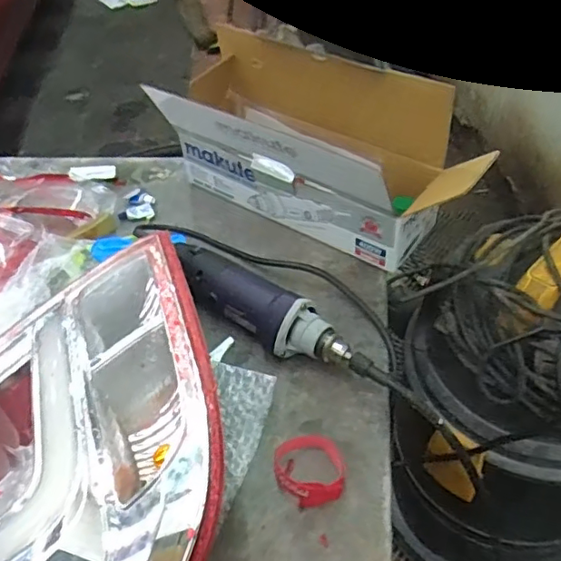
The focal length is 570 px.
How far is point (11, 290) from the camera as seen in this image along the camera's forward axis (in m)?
0.61

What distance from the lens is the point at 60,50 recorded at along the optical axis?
8.373ft

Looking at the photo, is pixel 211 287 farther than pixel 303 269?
No

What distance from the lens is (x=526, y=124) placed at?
62.97 inches

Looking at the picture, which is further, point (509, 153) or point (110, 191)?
point (509, 153)

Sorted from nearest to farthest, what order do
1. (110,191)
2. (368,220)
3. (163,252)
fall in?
(163,252), (368,220), (110,191)

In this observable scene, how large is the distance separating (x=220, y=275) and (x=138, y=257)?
3.28 inches

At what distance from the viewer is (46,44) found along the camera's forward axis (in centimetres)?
255.5

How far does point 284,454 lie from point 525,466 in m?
0.31

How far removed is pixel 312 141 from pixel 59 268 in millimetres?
343

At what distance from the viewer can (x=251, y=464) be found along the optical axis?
19.52 inches

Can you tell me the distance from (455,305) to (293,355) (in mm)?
198

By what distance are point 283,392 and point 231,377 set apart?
0.05 meters

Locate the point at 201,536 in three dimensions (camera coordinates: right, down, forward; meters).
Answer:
(-0.050, 0.160, 0.359)

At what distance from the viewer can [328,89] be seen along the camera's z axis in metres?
0.66

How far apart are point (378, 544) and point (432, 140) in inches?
16.06

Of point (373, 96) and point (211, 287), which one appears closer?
point (211, 287)

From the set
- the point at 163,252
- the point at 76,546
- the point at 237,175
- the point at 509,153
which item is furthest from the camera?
the point at 509,153

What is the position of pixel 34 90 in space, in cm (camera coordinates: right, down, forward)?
(-101.6, -78.7, 237.9)

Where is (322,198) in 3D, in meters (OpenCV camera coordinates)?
(0.047, -0.091, 0.634)

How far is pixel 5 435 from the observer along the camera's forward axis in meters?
0.46

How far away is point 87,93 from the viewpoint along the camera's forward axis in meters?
2.35

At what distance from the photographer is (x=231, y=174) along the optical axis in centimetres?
71.2
